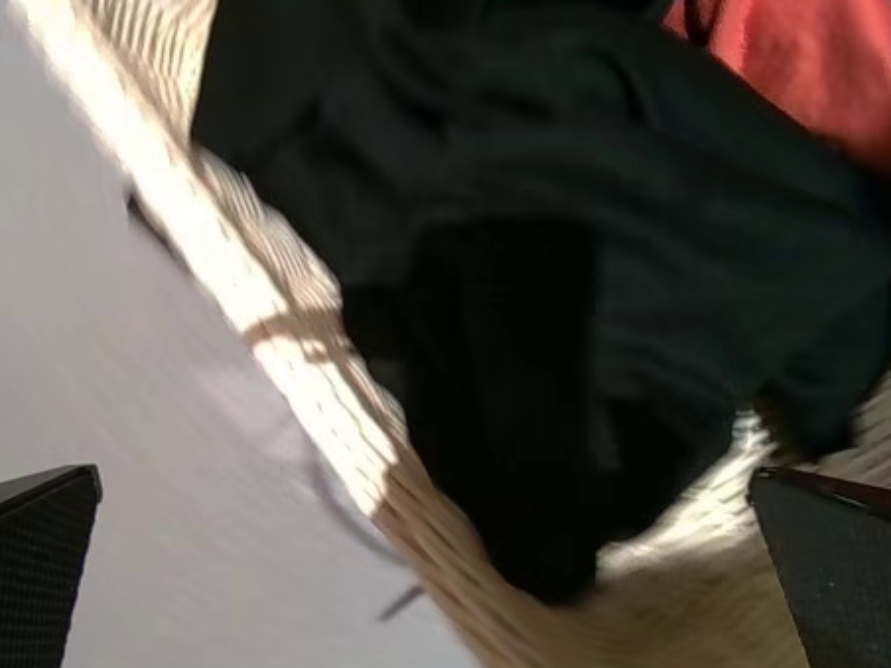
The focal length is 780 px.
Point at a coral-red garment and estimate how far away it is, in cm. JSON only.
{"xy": [848, 30], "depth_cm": 20.4}
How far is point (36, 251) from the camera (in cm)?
69.6
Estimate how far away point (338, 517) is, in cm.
65.2
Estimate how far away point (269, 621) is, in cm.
66.7
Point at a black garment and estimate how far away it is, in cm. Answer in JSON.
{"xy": [594, 247], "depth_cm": 19.9}
